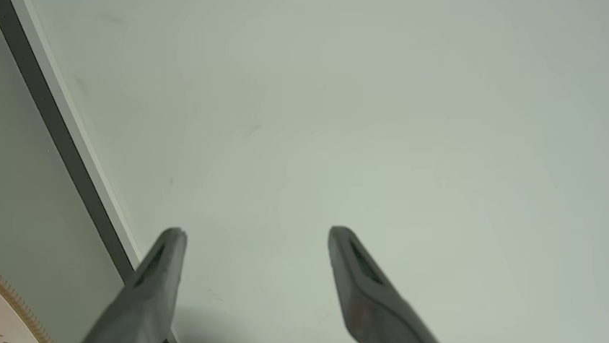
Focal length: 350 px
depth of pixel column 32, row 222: 522 millimeters
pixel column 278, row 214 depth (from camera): 661 millimeters
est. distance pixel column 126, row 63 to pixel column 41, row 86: 168 millimeters
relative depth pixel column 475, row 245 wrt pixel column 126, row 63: 130 millimeters
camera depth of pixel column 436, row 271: 706 millimeters
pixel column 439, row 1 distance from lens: 523 millimeters
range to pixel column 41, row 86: 558 millimeters
